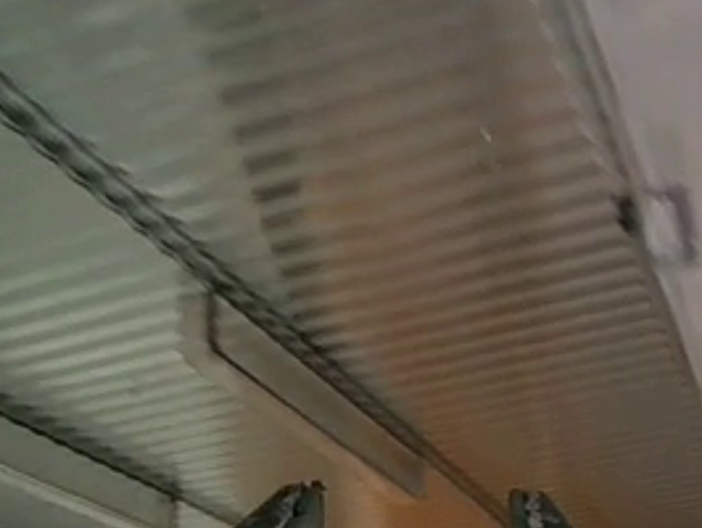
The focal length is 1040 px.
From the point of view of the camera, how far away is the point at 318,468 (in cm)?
18.4

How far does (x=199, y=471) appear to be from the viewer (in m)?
0.187

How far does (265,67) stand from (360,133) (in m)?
0.012

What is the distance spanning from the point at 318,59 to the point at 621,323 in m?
0.061

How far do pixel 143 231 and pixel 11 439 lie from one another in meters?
0.068

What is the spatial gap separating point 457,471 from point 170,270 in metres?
0.082

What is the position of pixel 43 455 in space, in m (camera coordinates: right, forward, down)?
(-0.050, 0.174, 0.032)

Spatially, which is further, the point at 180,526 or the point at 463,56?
the point at 180,526

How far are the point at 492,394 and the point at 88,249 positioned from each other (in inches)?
2.52

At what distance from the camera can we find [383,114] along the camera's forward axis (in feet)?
0.322

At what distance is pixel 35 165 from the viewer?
10.7 cm

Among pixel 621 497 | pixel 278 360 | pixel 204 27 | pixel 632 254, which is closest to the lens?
pixel 204 27

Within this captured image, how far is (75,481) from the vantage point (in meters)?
0.179

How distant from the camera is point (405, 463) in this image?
0.174 meters

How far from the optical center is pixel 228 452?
17.8cm

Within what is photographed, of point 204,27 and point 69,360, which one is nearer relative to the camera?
point 204,27

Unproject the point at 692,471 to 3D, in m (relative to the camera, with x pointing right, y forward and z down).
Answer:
(0.063, 0.185, 0.038)

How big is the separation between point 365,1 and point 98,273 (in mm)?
55

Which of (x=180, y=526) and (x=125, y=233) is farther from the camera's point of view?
(x=180, y=526)

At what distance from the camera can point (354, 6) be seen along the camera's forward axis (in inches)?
3.41

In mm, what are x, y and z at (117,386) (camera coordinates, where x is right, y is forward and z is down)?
(-34, 155, 18)

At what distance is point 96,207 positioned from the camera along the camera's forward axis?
4.46 inches

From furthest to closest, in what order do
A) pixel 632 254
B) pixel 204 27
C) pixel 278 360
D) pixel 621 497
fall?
pixel 621 497
pixel 278 360
pixel 632 254
pixel 204 27
